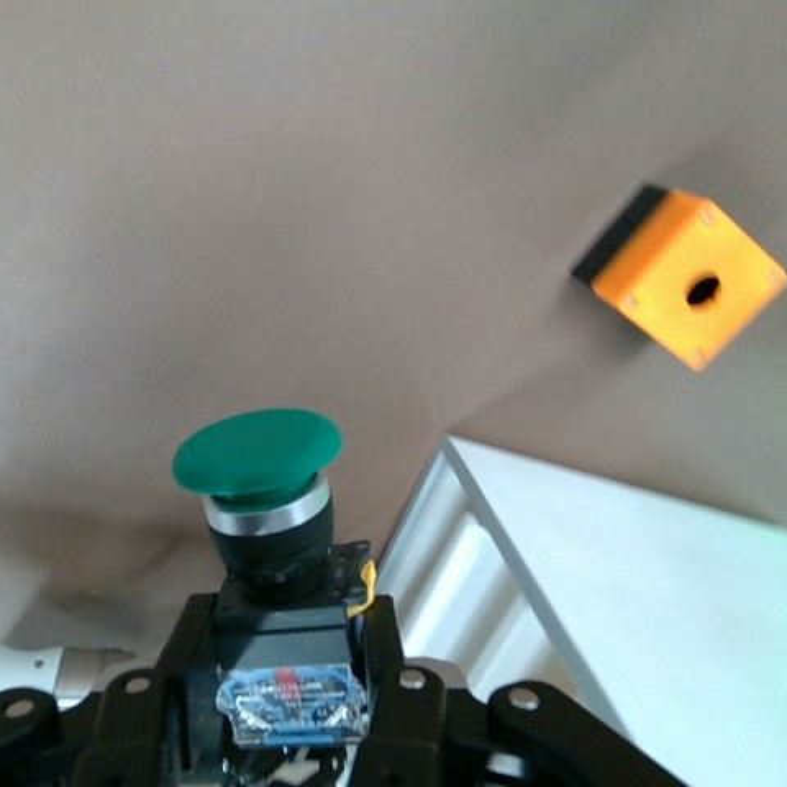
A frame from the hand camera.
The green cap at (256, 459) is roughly 3.8 centimeters across.
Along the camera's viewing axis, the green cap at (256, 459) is 14.3 centimeters out.
